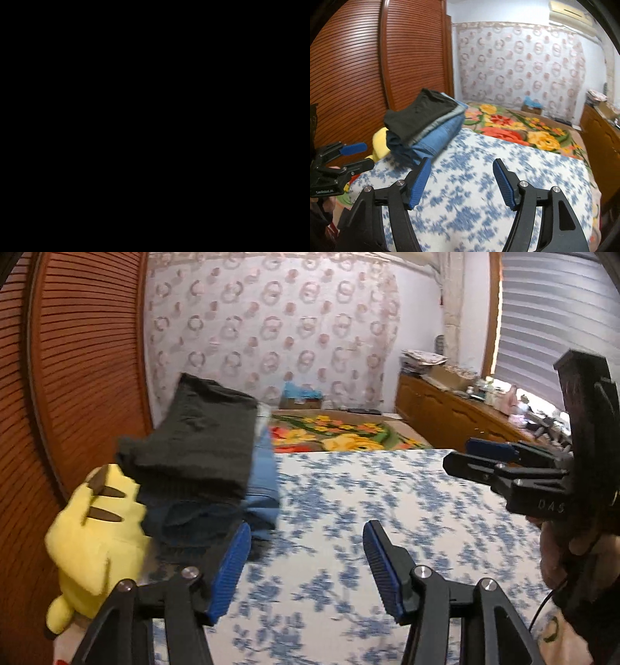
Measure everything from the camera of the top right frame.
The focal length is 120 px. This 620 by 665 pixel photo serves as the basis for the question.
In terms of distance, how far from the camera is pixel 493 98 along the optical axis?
2.05 m

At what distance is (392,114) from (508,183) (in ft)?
1.15

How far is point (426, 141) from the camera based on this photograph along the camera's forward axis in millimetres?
303

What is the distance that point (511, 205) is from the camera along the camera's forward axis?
0.206 feet

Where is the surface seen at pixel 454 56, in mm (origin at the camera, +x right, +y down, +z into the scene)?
(-135, -1364, 1967)

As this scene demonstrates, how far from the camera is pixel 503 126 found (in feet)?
3.41

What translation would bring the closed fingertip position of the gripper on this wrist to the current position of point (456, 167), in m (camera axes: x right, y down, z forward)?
(-0.016, 0.070, 0.186)

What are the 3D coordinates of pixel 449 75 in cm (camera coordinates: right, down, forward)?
(-13.6, -60.9, 128.4)

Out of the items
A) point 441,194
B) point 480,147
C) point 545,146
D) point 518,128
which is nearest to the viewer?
point 441,194

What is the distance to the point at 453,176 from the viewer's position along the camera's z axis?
29.0 cm

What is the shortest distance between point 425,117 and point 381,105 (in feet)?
2.13

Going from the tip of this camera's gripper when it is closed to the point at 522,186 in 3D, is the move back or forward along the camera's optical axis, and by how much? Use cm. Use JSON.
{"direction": "back", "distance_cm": 5.9}

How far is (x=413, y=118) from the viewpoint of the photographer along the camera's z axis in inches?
12.04

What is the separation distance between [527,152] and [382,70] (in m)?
0.92

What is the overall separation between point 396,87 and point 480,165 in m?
0.80

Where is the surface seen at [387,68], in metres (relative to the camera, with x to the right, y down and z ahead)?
(-0.509, -0.414, 0.631)

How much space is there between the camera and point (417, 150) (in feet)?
0.94

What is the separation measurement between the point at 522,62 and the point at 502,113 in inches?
41.51

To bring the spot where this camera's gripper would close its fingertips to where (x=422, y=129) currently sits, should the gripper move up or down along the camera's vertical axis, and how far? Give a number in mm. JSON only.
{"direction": "up", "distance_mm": 35}

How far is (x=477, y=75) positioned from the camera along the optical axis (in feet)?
6.50

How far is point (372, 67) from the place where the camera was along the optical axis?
554 mm

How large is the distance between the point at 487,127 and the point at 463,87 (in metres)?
1.48

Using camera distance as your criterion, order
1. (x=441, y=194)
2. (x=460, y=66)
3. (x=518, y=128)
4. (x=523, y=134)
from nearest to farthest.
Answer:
(x=441, y=194) < (x=523, y=134) < (x=518, y=128) < (x=460, y=66)

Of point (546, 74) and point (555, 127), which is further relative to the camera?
point (546, 74)

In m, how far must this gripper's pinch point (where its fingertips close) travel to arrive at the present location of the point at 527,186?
0.08

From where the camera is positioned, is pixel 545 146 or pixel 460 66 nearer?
pixel 545 146

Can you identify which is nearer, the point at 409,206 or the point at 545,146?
the point at 409,206
